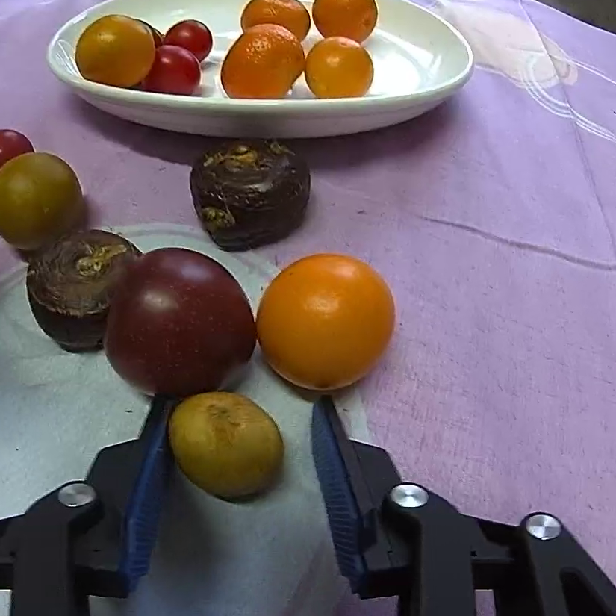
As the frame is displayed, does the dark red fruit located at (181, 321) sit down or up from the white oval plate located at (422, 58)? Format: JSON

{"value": "down"}

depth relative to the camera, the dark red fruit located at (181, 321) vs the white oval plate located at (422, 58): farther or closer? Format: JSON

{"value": "closer"}

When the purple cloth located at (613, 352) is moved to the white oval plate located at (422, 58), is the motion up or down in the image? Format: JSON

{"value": "up"}

